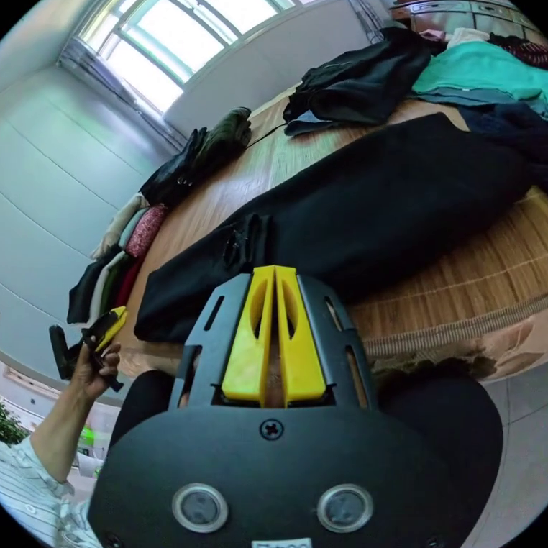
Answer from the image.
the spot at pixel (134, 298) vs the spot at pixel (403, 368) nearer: The spot at pixel (403, 368)
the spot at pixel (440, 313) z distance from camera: 15.0 centimetres
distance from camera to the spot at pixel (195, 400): 5.6 centimetres
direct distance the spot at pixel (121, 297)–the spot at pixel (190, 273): 76.6 centimetres
